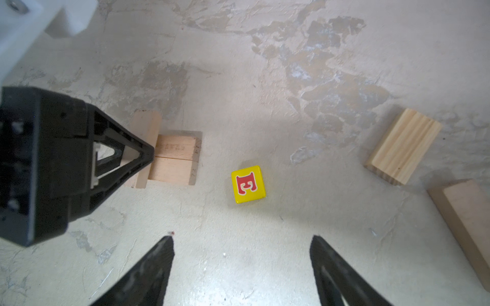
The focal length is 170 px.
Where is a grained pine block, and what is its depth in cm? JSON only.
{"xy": [402, 145], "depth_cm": 14.9}
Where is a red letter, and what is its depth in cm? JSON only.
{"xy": [248, 184], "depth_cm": 16.2}
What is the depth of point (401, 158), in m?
0.147
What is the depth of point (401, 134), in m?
0.151
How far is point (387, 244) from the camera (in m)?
0.148
